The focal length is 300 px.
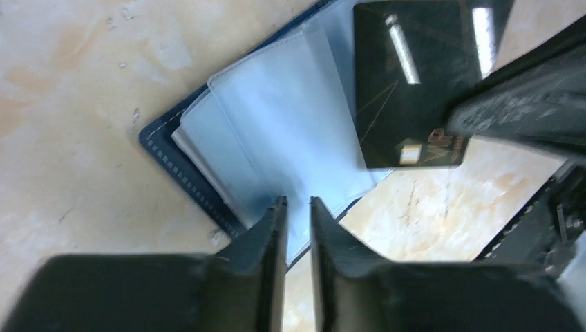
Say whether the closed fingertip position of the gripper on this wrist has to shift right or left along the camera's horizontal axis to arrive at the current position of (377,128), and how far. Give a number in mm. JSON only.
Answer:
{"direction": "right", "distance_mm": 38}

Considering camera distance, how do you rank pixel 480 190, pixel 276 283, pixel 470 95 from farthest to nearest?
pixel 480 190 > pixel 470 95 > pixel 276 283

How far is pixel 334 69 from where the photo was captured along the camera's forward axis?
5.69 inches

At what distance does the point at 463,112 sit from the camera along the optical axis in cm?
12.4

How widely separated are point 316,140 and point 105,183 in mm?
94

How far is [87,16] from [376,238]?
7.33 inches

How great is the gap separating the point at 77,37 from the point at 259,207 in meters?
0.100

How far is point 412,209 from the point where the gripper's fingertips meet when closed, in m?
0.097

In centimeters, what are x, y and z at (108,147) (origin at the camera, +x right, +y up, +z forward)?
(-7.6, 0.7, 11.8)

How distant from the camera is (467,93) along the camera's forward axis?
0.411 ft

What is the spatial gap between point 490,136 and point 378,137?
0.048 metres

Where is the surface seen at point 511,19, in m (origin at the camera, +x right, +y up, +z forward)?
(0.153, 0.106, 0.212)

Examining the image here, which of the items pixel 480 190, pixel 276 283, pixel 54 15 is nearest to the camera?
pixel 276 283

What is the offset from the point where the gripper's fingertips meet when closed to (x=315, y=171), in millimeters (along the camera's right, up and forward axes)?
(9, 16, 5)

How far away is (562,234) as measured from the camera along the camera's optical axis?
300 mm

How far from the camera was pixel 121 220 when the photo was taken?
0.125 metres

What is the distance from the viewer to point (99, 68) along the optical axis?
11.2cm

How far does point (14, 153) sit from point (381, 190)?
0.579 feet

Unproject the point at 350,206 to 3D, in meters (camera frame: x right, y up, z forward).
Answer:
(0.031, -0.024, 0.177)

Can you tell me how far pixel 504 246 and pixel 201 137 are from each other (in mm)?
281

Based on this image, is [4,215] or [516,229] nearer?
[4,215]

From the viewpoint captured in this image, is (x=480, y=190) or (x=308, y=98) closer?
(x=308, y=98)

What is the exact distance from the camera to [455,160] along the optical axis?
15.0 cm

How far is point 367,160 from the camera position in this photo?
15.6cm

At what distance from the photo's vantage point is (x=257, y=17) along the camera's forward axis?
5.28 inches

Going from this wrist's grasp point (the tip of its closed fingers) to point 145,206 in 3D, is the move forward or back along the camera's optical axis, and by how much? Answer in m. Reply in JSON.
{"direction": "back", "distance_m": 0.021}

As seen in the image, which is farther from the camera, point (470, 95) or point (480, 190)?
point (480, 190)
